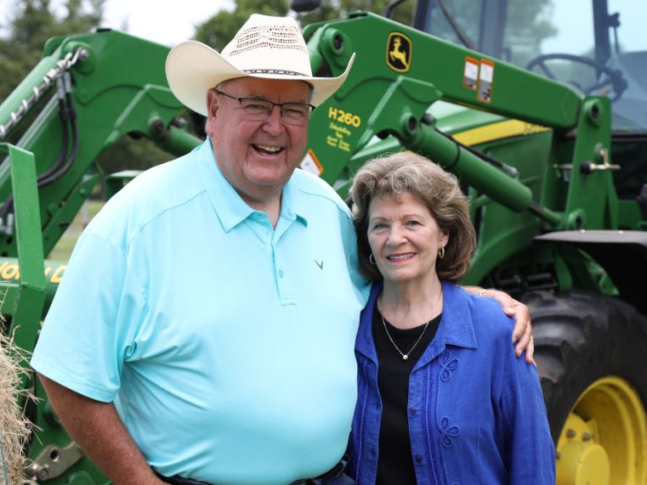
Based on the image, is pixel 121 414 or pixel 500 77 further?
pixel 500 77

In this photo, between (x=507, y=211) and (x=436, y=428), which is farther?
(x=507, y=211)

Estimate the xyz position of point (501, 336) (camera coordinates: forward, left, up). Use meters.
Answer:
(2.57, -0.52, -0.28)

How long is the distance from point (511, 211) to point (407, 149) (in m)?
0.75

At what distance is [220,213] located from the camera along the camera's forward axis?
2283mm

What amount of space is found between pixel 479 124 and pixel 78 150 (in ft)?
7.05

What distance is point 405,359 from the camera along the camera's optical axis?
8.46 ft

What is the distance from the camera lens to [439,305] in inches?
105

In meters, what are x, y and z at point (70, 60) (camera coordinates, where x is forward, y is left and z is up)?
(4.14, 1.20, 0.86)

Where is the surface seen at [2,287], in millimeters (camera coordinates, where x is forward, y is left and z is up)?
(3051, 1126, -158)

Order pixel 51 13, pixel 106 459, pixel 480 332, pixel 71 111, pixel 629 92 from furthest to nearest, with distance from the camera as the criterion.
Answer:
pixel 51 13
pixel 629 92
pixel 71 111
pixel 480 332
pixel 106 459

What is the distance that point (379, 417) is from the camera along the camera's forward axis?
8.35 ft

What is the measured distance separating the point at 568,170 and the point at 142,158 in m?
27.0

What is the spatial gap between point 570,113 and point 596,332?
1.37m

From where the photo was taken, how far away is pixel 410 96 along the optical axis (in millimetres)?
3907

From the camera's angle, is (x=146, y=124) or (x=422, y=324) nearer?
(x=422, y=324)

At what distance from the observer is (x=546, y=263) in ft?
16.2

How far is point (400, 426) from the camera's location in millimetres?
2522

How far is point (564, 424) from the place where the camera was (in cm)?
370

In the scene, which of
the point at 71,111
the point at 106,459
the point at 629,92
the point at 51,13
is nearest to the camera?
the point at 106,459

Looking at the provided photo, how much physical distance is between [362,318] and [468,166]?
171cm

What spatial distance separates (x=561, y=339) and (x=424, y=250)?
1.34 meters

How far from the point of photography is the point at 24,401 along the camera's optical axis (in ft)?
9.80
